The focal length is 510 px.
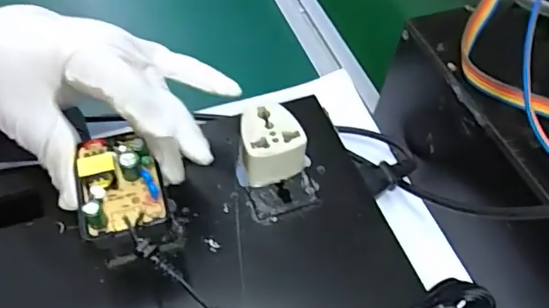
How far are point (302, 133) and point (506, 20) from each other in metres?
0.194

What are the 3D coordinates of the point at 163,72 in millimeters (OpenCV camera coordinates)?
(-65, -47, 293)

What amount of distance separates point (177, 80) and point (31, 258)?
0.130 metres

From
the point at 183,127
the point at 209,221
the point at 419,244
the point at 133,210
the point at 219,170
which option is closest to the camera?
the point at 133,210

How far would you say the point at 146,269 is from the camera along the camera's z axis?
280 mm

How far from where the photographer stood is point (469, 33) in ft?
1.024

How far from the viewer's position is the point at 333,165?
32.9cm

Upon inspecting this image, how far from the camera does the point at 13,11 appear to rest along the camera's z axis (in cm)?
27.8

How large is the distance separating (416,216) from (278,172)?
0.130 m

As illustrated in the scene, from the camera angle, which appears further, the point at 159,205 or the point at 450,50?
the point at 450,50

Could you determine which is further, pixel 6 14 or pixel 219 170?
pixel 219 170

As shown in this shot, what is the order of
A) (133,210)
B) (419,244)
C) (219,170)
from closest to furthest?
(133,210) → (219,170) → (419,244)

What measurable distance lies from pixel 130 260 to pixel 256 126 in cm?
10.4

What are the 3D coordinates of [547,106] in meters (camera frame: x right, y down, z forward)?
(0.150, -0.026, 0.280)

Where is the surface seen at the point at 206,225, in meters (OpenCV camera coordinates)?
(-0.040, 0.042, 0.298)

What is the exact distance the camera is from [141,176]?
245mm

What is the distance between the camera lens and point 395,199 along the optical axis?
371 millimetres

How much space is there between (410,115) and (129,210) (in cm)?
25.0

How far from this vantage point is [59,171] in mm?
253

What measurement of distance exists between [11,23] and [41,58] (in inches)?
1.67

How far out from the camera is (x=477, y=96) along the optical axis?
300 millimetres

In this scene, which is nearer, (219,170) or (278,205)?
(278,205)

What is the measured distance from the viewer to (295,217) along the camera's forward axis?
0.303 metres
